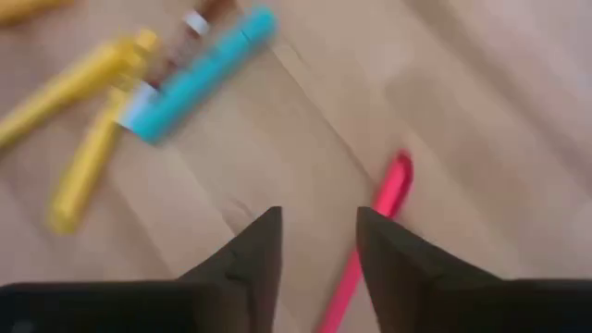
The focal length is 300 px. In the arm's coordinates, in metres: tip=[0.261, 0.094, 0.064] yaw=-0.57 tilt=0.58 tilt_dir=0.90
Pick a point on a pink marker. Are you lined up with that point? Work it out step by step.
Pink marker: at (388, 194)
Where the gripper would land: (301, 225)
Error right in the picture ~ 0.055 m
Error up in the picture ~ 0.018 m
Picture right, in the arm's axes = (cos(yaw), sin(yaw)) = (cos(-0.57), sin(-0.57)) = (0.842, -0.540)
Picture up, in the arm's axes = (-sin(yaw), cos(yaw)) = (0.540, 0.842)
Move = error right * picture right + error up * picture up = 0.055 * (0.842, -0.540) + 0.018 * (0.540, 0.842) = (0.056, -0.015) m
Goal = tip + move = (0.261, 0.094) + (0.056, -0.015) = (0.317, 0.079) m
Distance to move = sqrt(0.056**2 + (-0.015)**2) = 0.058 m
Lined up (within 0.02 m)? 0.058 >= 0.02, so no
